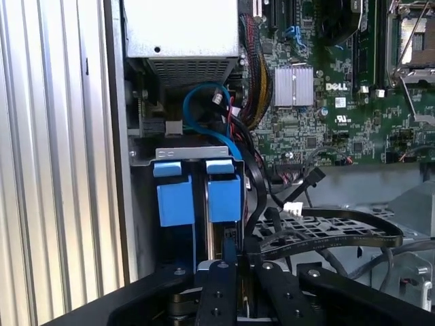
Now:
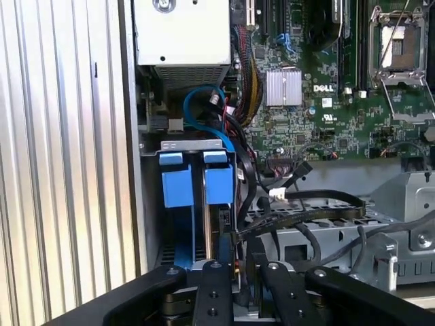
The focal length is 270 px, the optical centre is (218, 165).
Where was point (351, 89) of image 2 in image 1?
[367, 87]
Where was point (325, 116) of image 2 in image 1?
[338, 117]
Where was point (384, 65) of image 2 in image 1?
[403, 61]
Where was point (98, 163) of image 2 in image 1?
[89, 169]
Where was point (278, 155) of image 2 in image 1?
[287, 160]
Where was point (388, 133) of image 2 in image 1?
[407, 136]
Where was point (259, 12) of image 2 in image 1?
[266, 2]
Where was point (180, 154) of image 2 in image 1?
[178, 164]
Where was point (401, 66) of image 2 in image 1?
[422, 62]
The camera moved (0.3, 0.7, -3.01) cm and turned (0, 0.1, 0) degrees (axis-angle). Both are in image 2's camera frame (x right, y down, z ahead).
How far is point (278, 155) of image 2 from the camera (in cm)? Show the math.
Match in image 1: (287, 160)
Lens distortion: small
With the camera's turn undone = (287, 160) rotated by (0, -0.1, 0) degrees = (286, 160)
Parallax in x = 286 - 278 = 8 px, too small to triangulate
Estimated depth ~ 34.0 cm
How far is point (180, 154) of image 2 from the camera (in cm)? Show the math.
Match in image 1: (178, 164)
Lens distortion: small
With the camera's turn undone = (178, 164) rotated by (0, -0.1, 0) degrees = (178, 164)
Parallax in y = 164 - 154 = 10 px
Pixels from centre = 164 - 165 = -1 px
Depth = (focal length * move down - pixels from centre * move ahead) / parallax = (270 * 0.7 - (-1) * (-3.01)) / 10 = (189 - 3.01) / 10 = 185.99 / 10 = 18.6 cm
